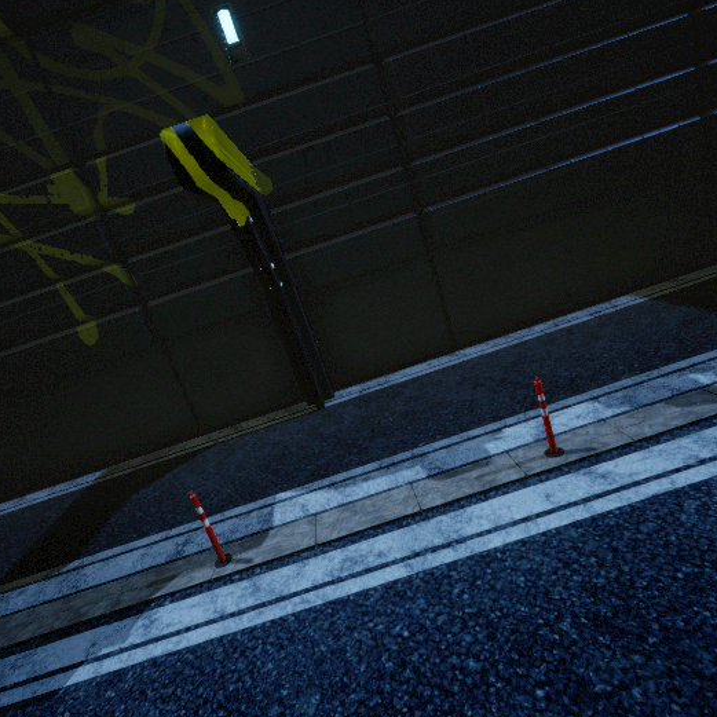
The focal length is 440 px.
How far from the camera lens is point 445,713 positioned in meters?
3.01

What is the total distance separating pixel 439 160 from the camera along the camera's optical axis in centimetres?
863

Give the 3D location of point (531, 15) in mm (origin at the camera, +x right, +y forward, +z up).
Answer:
(3217, 8125, 6380)

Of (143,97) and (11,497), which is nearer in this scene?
(143,97)

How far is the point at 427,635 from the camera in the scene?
11.8 feet

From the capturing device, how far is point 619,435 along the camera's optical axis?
517 centimetres

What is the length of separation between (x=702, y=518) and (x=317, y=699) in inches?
136

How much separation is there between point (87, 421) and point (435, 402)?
760cm

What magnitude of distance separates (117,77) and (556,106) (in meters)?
8.43

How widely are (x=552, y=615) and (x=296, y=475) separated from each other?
4085mm

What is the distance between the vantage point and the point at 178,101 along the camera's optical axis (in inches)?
321

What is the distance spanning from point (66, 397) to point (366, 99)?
8.75 m

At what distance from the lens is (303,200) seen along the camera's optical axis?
8.66m

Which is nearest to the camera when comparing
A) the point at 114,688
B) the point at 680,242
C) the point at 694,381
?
the point at 114,688

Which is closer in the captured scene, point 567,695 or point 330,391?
point 567,695

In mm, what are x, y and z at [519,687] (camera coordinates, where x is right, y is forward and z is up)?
(1071, 3025, -2191)

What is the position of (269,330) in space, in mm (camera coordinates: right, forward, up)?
(-1936, 9431, 603)

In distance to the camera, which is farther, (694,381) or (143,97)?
(143,97)

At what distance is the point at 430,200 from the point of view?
8857 millimetres

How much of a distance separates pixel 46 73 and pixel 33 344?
16.9 feet

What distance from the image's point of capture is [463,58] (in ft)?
26.9

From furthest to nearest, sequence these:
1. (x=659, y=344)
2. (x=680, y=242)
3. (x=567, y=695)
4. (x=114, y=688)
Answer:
(x=680, y=242) > (x=659, y=344) > (x=114, y=688) > (x=567, y=695)

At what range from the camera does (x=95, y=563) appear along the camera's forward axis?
6130 mm
